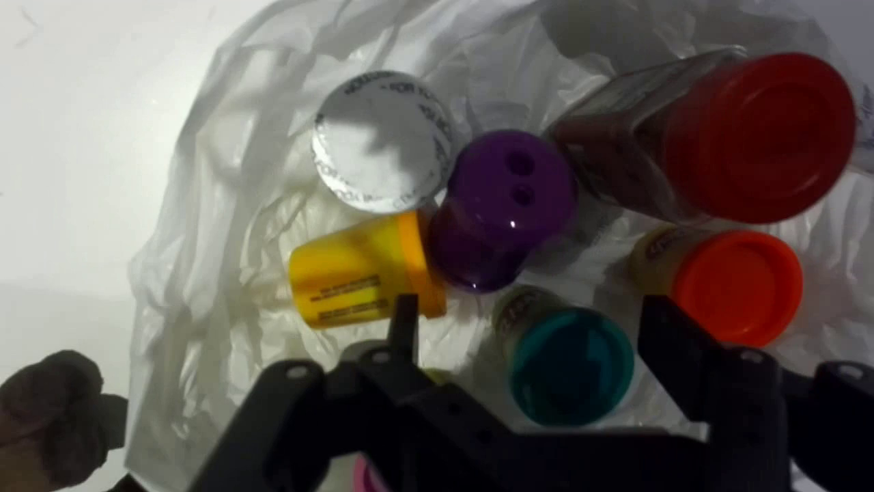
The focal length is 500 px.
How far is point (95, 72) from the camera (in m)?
0.206
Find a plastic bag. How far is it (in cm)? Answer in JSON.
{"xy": [511, 57], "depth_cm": 21.3}
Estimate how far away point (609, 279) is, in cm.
24.2
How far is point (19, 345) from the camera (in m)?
0.229
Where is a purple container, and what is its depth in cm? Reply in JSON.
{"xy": [508, 207], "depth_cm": 13.4}
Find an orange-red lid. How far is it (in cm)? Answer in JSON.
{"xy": [739, 282], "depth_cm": 19.8}
